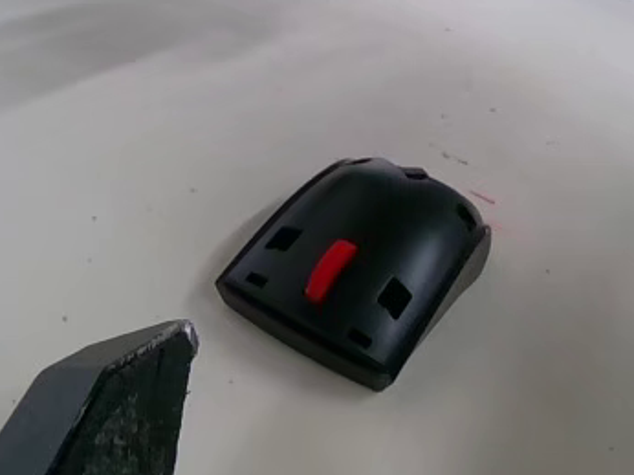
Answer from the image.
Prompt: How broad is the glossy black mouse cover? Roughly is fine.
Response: 0.06 metres or so.

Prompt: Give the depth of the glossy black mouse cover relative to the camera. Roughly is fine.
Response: 0.20 metres.

